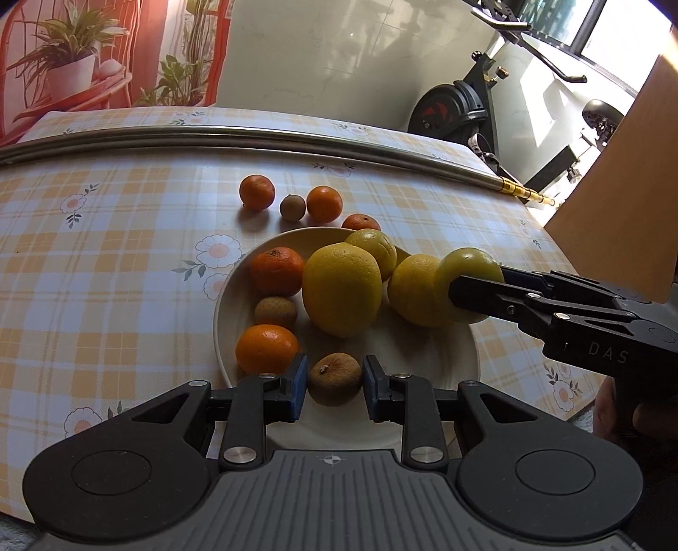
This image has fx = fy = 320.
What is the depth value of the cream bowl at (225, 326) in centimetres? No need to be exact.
~19 cm
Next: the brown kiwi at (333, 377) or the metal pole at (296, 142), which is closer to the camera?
the brown kiwi
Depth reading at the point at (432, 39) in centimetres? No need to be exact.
~114 cm
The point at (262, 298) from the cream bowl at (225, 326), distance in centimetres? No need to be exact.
~4 cm
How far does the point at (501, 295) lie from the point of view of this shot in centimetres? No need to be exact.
~15 cm
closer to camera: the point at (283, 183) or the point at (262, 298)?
the point at (262, 298)
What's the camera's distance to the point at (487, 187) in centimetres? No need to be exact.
~50 cm
